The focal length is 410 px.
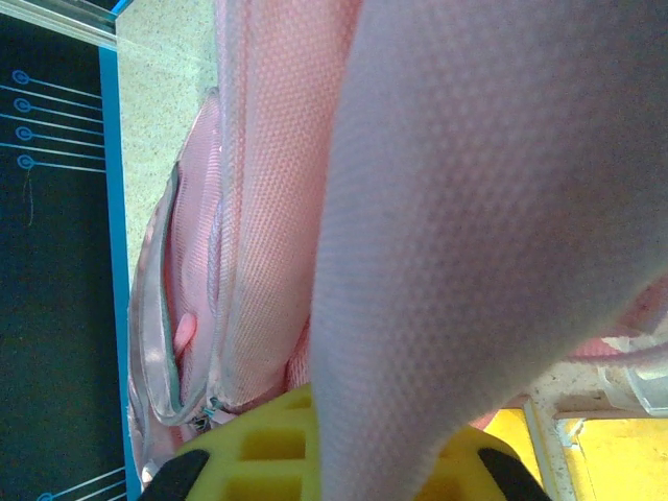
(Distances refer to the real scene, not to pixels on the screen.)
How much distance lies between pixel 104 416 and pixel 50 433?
2.58 inches

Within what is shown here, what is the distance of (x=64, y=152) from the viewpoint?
0.55m

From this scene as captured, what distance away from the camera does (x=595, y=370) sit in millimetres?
204

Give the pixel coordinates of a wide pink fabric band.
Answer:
(470, 262)

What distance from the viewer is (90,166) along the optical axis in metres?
0.58

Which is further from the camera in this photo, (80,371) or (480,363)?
(80,371)

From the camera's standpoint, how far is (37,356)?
0.51 m

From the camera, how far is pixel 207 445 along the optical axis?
2.56 inches

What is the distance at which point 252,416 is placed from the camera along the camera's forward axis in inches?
2.92

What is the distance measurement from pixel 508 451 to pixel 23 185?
0.63m

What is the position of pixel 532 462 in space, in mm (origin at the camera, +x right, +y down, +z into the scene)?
(101, 106, 206)

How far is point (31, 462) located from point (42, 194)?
0.34 metres

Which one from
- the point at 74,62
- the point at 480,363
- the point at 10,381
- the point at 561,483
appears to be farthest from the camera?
the point at 74,62

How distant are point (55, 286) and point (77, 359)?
10.3 centimetres

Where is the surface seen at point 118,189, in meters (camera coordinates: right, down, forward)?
(-0.305, -0.092, 0.570)

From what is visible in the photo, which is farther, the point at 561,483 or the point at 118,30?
the point at 118,30

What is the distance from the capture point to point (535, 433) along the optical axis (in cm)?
21.3

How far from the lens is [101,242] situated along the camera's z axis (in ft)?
1.92
